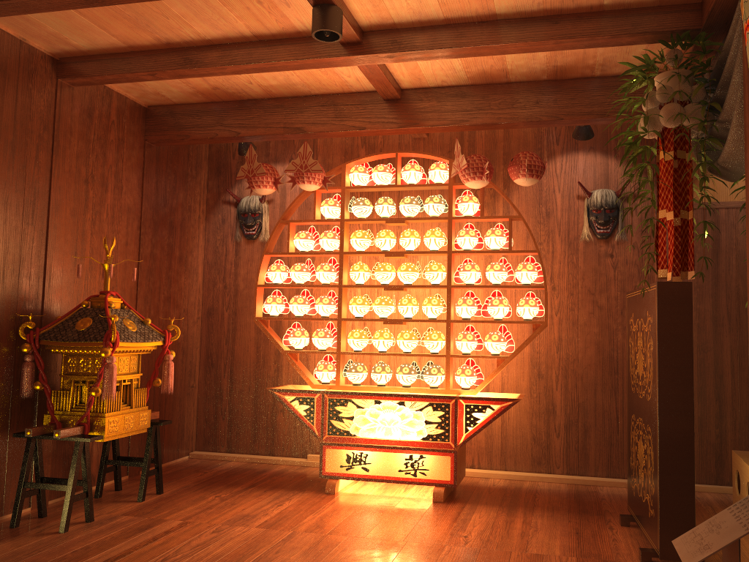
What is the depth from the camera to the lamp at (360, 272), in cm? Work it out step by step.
Edge pixels: (360, 261), (360, 284)
Actual size across the view ~ 15.3 cm
Size in the image = 284 - 261 = 23 px
Focal length ~ 650 px
Distance = focal length * actual size / size in the image = 650 * 15.3 / 23 = 432.4 cm
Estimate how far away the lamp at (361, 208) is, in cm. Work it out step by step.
Edge pixels: (348, 207), (373, 207)
Actual size across the view ~ 17.0 cm
Size in the image = 373 - 348 = 25 px
Distance = focal length * actual size / size in the image = 650 * 17.0 / 25 = 442.0 cm
